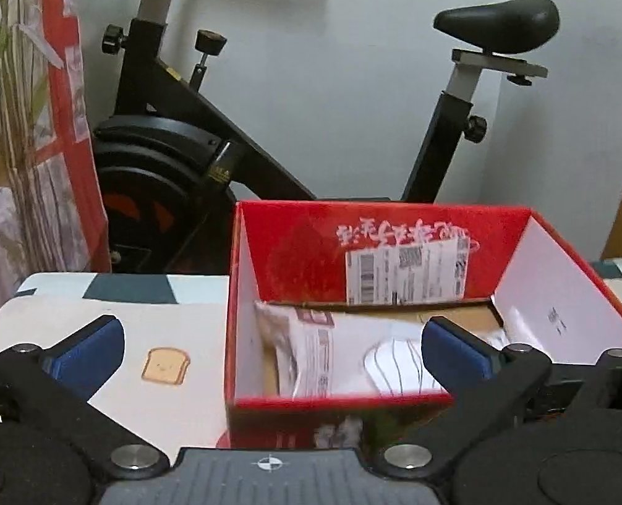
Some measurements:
Q: depth from camera for the spot at column 238, row 36
Round it.
A: 96 cm
Q: How far off is the spot at column 287, row 363 from whoever took this picture? Round it.
A: 34 cm
Q: please estimate depth for the spot at column 262, row 2
Round it.
A: 92 cm
Q: The spot at column 470, row 439 or the spot at column 222, row 267: which one is nearer the camera?
A: the spot at column 470, row 439
Q: Taking 21 cm as the threshold, is the spot at column 47, row 148 beyond it from the camera?
A: yes
Q: Is the spot at column 488, row 149 at less than 200 cm from the camera?
A: yes
